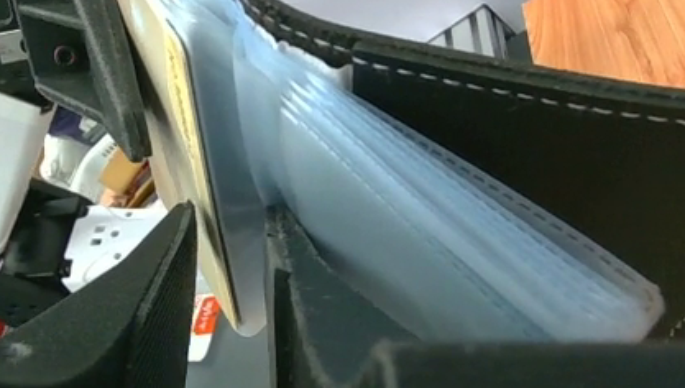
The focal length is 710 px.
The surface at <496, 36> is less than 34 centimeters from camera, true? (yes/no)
no
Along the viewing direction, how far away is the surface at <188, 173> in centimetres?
14.0 centimeters
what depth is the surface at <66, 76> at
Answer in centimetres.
19.3 centimeters
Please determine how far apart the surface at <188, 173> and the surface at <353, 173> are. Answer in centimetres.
4.6 centimeters
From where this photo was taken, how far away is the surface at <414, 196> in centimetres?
10.3 centimeters
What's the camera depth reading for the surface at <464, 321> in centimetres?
11.0 centimeters
